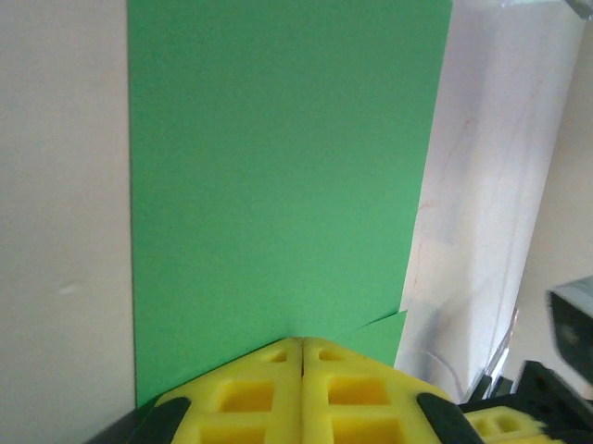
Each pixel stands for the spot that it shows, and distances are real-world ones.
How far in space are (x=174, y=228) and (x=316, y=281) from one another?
1.75 inches

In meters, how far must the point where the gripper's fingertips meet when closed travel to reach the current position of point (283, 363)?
0.019

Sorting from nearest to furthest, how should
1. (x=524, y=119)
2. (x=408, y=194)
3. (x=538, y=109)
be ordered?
1. (x=408, y=194)
2. (x=524, y=119)
3. (x=538, y=109)

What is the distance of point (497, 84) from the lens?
194 mm

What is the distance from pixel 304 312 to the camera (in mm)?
92

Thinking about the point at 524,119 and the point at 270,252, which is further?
the point at 524,119

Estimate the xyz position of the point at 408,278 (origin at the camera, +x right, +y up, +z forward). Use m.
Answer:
(0.047, -0.024, 0.153)

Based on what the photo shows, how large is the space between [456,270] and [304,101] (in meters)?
0.176

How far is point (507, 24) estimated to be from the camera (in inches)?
7.24

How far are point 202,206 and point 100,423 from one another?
0.126 feet

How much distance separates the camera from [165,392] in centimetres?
6.6

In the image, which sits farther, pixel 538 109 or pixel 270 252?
pixel 538 109

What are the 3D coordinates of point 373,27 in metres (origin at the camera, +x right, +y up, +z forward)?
(0.019, 0.048, 0.089)

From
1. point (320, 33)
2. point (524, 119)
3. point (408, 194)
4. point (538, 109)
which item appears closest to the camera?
point (320, 33)

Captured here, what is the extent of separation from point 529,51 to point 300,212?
0.802 ft

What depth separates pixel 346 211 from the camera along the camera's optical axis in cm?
9.6

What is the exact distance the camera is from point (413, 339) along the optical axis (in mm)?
179

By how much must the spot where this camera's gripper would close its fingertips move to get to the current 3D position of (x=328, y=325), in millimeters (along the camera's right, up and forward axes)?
(7, 6, 9)

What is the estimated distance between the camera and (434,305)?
194mm

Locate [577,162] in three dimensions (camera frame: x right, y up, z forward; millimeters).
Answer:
(408, 86, 523)

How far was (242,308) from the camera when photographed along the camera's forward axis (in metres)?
0.075

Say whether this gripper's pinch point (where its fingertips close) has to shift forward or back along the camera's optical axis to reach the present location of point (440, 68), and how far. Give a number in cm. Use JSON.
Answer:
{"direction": "forward", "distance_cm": 3.2}

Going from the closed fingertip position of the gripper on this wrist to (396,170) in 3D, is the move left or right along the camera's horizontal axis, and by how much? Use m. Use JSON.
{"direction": "right", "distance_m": 0.029}

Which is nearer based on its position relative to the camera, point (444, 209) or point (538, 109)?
point (444, 209)

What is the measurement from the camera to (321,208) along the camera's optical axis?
0.088 metres

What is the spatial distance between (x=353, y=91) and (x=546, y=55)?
29.3 cm

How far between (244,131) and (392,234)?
2.80 inches
